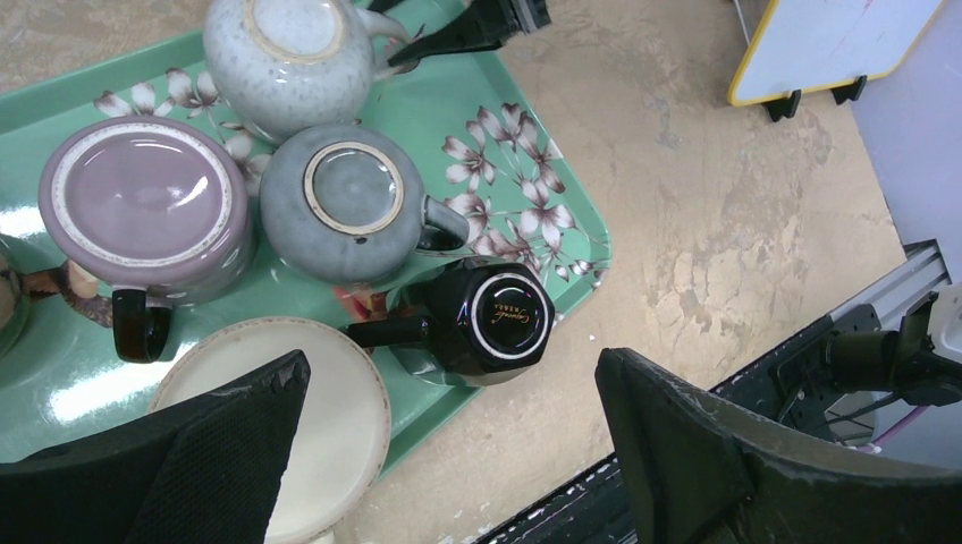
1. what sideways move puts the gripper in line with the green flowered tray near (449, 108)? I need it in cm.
left 2.3
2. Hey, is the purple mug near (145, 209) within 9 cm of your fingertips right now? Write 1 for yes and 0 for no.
0
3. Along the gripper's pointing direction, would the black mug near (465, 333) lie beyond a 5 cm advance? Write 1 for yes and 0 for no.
1
